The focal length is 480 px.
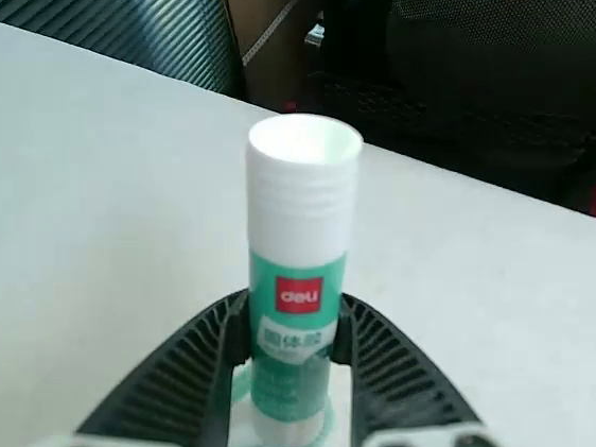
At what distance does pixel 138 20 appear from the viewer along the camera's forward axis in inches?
35.38

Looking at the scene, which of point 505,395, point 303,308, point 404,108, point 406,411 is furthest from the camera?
point 404,108

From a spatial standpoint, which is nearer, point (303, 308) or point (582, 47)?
point (303, 308)

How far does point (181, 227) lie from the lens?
42.3cm

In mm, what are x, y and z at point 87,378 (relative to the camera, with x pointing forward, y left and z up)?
(353, 152, -112)

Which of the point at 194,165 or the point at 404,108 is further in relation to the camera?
the point at 404,108

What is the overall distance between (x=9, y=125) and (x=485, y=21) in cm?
50.6

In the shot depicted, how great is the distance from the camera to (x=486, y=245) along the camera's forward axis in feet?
1.32

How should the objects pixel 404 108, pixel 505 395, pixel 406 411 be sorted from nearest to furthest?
1. pixel 406 411
2. pixel 505 395
3. pixel 404 108

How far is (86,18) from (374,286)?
702 millimetres

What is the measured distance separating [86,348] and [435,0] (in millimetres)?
486

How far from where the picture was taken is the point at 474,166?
2.302 feet

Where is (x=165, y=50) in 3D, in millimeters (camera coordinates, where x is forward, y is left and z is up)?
(983, 265, 347)

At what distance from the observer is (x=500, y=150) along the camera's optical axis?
0.66 meters

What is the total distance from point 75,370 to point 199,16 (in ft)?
2.83

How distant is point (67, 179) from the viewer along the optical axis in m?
0.46

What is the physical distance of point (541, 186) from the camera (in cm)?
69.1

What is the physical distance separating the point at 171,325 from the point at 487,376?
24.0 cm

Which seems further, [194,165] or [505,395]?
[194,165]

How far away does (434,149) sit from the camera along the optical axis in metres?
0.71

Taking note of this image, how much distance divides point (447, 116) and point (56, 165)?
0.49 meters

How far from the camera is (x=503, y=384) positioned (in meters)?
0.34

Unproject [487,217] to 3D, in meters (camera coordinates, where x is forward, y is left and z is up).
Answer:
(0.418, -0.168, 0.006)
